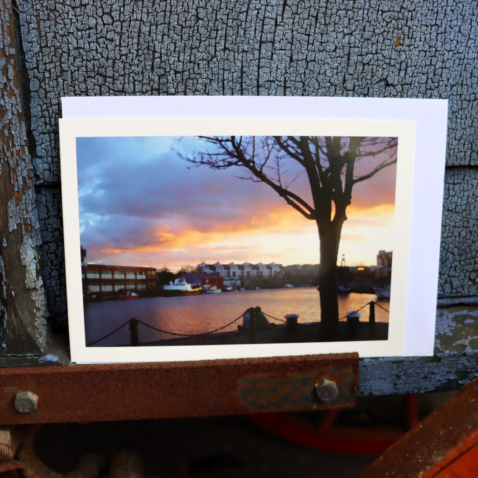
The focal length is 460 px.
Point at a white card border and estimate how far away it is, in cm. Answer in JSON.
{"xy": [244, 129], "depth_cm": 21.6}
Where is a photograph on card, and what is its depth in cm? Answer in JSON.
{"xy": [236, 239], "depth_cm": 22.2}
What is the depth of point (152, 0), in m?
0.211
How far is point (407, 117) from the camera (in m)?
0.222
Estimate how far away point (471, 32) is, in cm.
22.1
